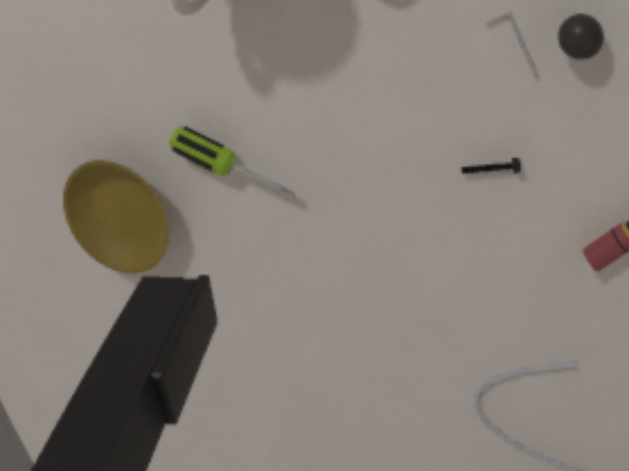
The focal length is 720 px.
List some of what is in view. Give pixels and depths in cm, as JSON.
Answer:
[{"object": "hex key", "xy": [519, 37], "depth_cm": 39.0}, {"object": "screwdriver", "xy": [215, 158], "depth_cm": 46.7}, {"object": "bolt", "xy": [494, 167], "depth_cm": 42.8}]

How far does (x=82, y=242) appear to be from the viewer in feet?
1.753

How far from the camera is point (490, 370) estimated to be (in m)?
0.510

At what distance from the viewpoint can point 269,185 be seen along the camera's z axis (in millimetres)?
471

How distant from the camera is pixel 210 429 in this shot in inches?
24.48

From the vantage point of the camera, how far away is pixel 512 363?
50.2 cm

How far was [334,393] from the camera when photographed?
560 millimetres
